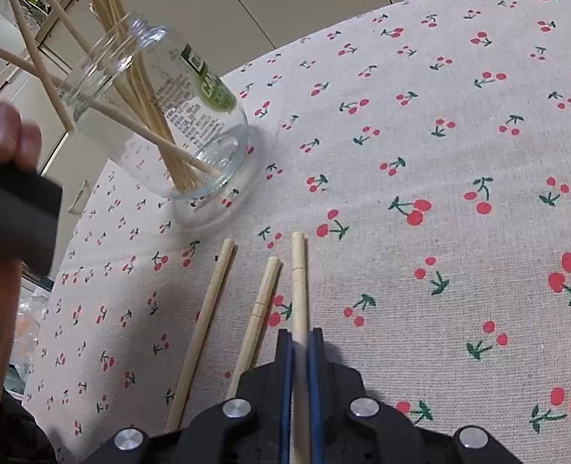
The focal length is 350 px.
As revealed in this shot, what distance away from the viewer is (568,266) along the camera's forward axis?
9.1cm

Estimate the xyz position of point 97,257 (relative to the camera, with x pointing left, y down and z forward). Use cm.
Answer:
(17.4, 2.0, 28.8)

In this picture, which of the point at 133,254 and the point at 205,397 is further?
the point at 133,254

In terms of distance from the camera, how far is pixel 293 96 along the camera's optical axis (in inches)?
9.27

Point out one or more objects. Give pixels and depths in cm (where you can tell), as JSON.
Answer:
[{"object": "cherry-print bench", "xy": [495, 150], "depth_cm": 12.9}, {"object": "glass jar", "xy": [181, 127]}]

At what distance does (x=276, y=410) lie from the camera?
0.076 m

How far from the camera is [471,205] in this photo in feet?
0.407

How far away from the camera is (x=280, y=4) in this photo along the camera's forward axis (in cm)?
82.8

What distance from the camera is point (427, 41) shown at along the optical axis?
19.0 centimetres

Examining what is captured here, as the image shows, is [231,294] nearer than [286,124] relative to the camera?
Yes

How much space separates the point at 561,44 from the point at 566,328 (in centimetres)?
16.8

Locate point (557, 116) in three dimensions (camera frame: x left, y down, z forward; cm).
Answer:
(-12.4, -5.7, 11.8)

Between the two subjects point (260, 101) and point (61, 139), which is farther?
point (61, 139)

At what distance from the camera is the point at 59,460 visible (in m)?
0.185

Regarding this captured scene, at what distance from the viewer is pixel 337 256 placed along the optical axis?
0.147 meters

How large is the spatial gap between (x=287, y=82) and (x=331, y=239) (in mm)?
154

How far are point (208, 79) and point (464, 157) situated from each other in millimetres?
146

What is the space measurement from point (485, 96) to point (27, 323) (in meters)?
0.906
